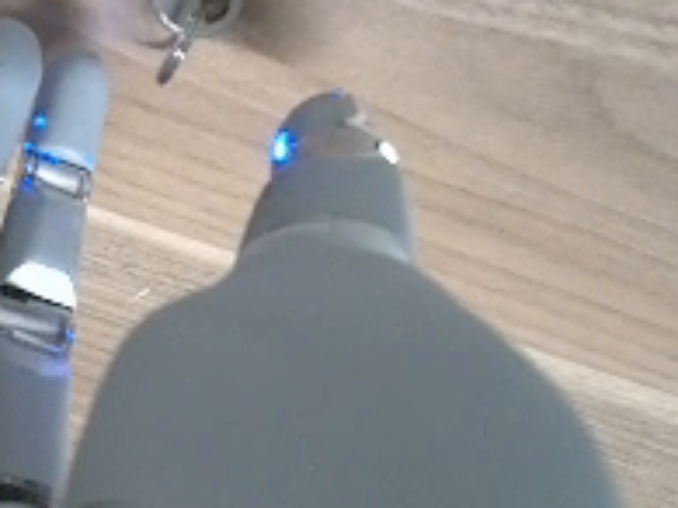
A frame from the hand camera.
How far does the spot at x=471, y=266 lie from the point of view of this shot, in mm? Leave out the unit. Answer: 225
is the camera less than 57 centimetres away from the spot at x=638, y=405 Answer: Yes
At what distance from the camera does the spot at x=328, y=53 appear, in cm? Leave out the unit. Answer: 18
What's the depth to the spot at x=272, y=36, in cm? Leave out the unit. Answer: 18
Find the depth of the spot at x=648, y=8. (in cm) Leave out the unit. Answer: 18
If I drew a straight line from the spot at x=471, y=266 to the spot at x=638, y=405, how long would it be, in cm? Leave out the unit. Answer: 7
